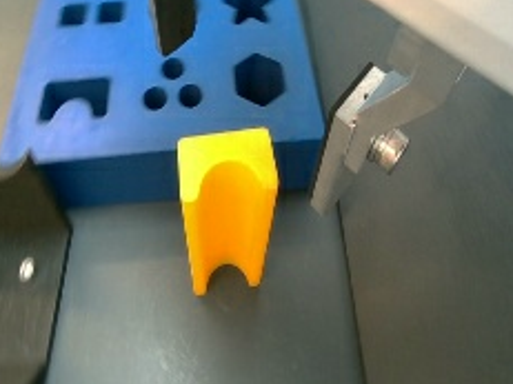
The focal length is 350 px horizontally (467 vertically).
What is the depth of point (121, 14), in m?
0.313
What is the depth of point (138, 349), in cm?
22.9
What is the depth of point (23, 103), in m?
0.255
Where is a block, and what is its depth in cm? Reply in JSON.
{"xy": [229, 180], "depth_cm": 18.5}
